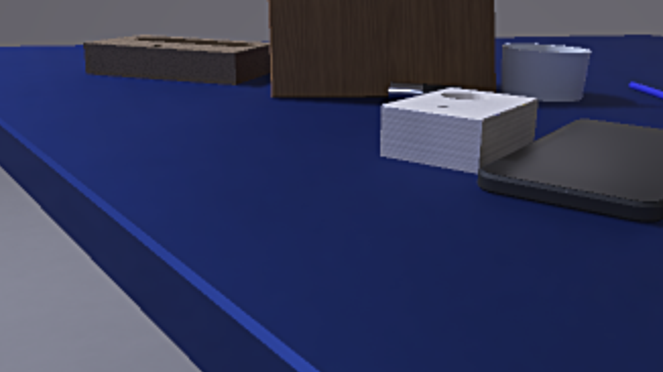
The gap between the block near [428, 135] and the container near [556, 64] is 14.5 cm.
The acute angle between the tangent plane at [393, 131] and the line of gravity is 0°.
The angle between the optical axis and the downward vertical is 73°.
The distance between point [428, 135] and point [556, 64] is 22.8 cm.
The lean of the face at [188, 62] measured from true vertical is 1°.
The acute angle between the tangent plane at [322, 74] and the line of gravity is 14°.
